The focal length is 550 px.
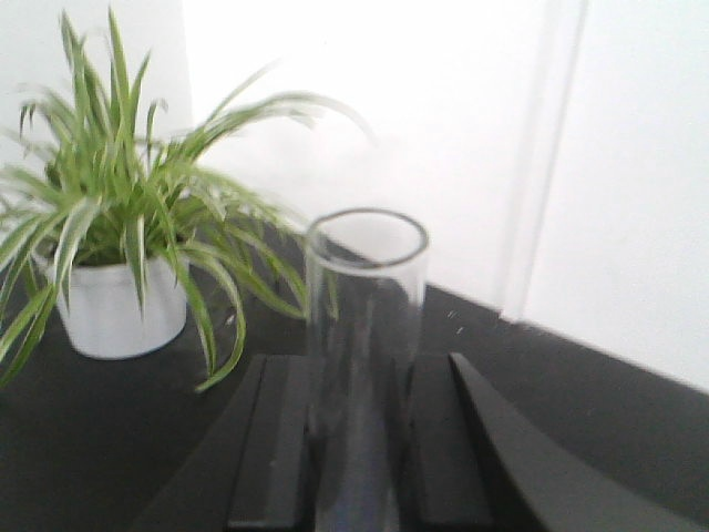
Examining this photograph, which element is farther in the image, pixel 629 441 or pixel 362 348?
pixel 629 441

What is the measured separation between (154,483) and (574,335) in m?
0.541

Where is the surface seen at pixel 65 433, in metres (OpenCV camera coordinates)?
(-0.285, 0.182, 0.544)

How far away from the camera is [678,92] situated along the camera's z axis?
0.584m

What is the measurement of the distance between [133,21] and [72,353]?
0.614 metres

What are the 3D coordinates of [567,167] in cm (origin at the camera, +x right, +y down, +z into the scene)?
(26.1, -9.9, 67.9)

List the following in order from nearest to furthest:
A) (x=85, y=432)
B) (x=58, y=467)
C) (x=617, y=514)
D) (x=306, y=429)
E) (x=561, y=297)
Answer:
(x=617, y=514)
(x=306, y=429)
(x=58, y=467)
(x=85, y=432)
(x=561, y=297)

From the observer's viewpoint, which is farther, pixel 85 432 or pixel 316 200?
pixel 316 200

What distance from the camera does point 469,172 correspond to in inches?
29.98

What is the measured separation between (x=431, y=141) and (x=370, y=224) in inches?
27.36

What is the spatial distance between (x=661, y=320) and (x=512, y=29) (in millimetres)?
394

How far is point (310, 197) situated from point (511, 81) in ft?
1.342

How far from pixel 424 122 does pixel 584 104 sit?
21.6cm

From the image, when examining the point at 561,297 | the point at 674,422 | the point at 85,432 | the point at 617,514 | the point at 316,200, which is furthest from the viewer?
the point at 316,200

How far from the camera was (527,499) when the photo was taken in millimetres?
68

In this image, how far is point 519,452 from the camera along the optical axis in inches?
3.10

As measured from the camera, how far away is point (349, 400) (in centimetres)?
9.8

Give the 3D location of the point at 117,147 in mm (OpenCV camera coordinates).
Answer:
(-270, -115, 628)

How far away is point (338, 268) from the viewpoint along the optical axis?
99 millimetres

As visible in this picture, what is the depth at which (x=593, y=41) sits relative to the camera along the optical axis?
2.033 ft

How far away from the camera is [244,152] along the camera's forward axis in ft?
3.431

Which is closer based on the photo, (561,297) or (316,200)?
(561,297)

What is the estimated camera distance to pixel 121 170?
2.054 ft
